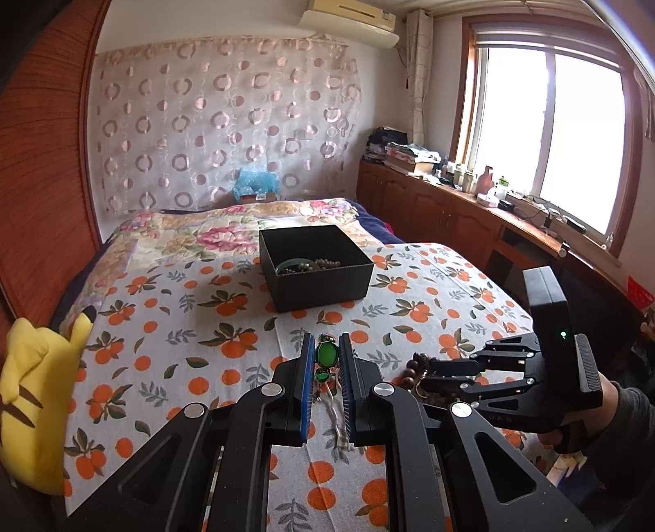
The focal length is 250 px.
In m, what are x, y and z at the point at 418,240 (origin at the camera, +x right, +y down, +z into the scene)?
(0.664, -0.278, 1.744)

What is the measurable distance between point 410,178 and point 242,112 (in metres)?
1.409

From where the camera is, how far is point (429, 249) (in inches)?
20.21

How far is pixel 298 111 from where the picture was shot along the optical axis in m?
1.745

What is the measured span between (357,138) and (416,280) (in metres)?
2.108

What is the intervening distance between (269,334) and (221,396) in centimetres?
9.5

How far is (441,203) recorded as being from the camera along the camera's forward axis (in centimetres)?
147.4

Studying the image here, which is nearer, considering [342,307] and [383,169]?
[342,307]

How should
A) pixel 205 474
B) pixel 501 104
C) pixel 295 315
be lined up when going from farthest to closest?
pixel 501 104, pixel 295 315, pixel 205 474

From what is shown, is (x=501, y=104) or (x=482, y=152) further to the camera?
(x=482, y=152)

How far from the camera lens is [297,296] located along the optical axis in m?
0.300

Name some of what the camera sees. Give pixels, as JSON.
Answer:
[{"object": "yellow plush toy", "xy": [37, 393]}, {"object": "open black box", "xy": [315, 266]}, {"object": "green-stone necklace", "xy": [326, 355]}, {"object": "greenish bangle", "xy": [293, 263]}]

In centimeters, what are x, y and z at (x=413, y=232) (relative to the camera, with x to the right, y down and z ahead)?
(64.0, -34.4, 177.9)

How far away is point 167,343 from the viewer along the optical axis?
0.238 meters

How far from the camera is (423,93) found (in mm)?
1653

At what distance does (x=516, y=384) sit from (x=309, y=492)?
0.602 ft

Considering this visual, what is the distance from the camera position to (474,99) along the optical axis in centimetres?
140.5

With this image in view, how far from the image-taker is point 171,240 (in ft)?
3.358
